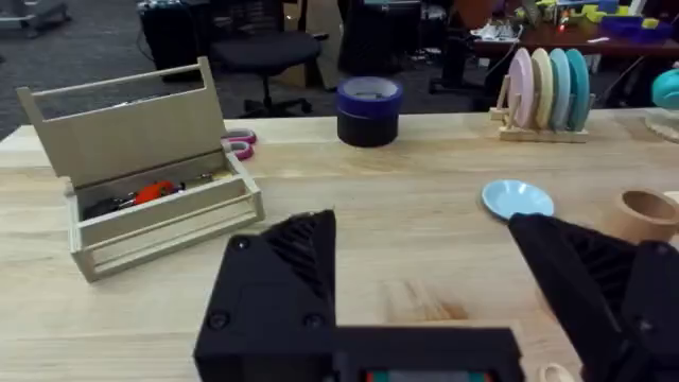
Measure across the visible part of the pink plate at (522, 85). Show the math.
Physical span ~ 10.9 cm
Edge pixels: (520, 125), (523, 48)
Apparent span = sqrt((523 - 520)**2 + (125 - 48)**2) = 77 px
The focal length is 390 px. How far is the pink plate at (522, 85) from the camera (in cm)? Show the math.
Depth = focal length * physical span / apparent span = 390 * 10.9 / 77 = 55.2 cm
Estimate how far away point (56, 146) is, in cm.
40.4
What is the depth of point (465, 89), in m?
2.869
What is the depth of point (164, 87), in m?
2.955
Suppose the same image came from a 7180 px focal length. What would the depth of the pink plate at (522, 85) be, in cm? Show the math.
Depth = focal length * physical span / apparent span = 7180 * 10.9 / 77 = 1016.4 cm
